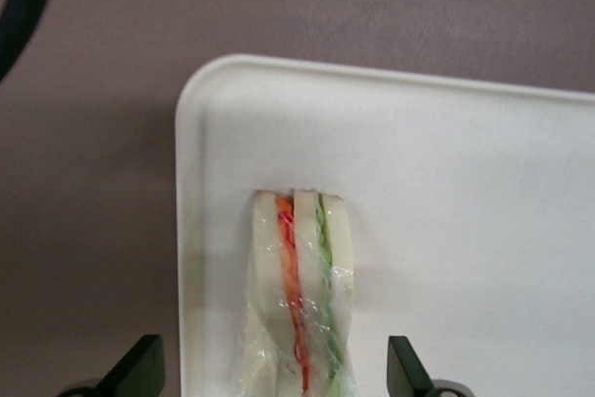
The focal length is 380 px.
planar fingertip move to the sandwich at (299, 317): 0.9 cm right and 0.2 cm up.
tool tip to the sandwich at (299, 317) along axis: 2.1 cm.
